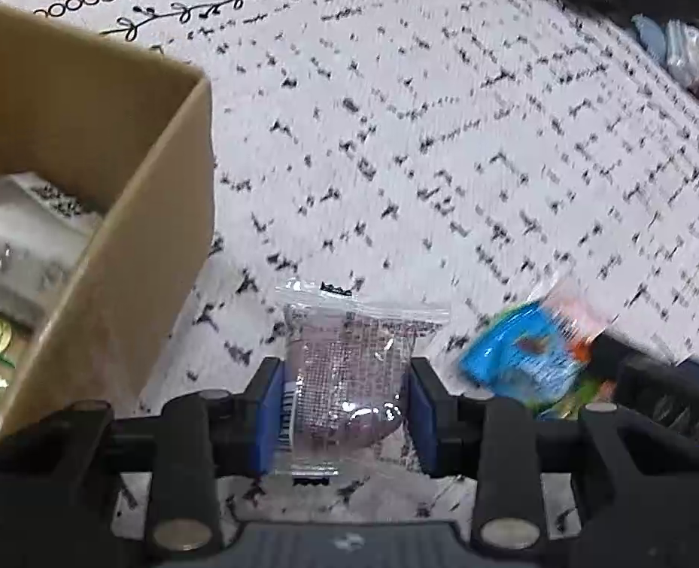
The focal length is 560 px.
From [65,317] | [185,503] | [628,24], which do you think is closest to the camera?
[185,503]

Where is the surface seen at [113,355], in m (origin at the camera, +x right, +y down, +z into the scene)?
(-0.057, 0.018, 0.127)

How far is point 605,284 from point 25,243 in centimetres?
25.4

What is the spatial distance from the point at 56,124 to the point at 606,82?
1.175ft

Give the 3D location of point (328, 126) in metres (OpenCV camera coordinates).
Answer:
(-0.010, -0.076, 0.263)

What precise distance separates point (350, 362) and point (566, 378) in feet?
0.337

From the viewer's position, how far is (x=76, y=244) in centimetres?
15.3

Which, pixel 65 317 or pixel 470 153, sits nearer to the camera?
pixel 65 317

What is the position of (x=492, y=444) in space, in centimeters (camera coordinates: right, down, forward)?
(2.3, 2.6, 8.7)

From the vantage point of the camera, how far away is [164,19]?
27.3 cm

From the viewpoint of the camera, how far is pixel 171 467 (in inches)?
3.05

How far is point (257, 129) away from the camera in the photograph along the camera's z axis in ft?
0.821

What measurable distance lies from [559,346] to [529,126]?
0.492 feet

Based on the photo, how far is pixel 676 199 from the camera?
31.7 centimetres

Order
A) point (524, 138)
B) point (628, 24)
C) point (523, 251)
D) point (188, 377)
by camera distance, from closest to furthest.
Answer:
point (188, 377)
point (523, 251)
point (524, 138)
point (628, 24)

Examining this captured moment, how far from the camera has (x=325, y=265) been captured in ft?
0.744

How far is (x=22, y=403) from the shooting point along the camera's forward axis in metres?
0.085

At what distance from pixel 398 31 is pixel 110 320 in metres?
0.267

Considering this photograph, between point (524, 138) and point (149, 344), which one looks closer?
point (149, 344)

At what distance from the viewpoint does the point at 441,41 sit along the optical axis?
320 millimetres

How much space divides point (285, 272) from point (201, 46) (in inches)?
5.57

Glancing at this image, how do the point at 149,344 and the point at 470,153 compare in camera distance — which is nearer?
the point at 149,344

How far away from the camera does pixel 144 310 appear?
0.466 ft
